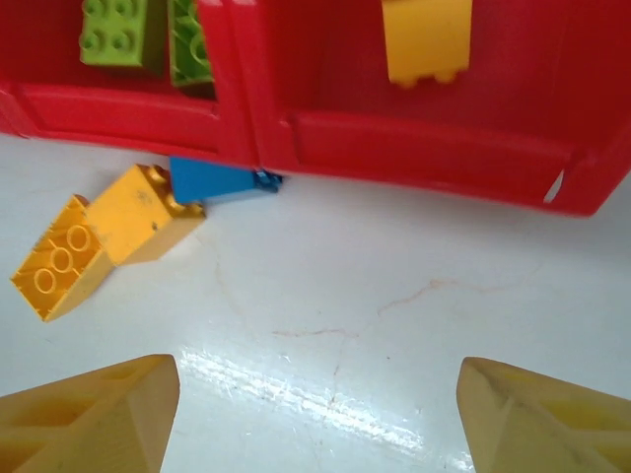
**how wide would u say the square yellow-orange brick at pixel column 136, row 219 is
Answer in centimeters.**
4.2 centimeters

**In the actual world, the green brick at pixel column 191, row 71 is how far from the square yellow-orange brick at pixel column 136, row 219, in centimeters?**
7.1 centimeters

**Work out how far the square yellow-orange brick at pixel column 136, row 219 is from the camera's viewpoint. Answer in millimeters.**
176 millimeters

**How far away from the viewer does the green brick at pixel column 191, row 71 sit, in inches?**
6.7 inches

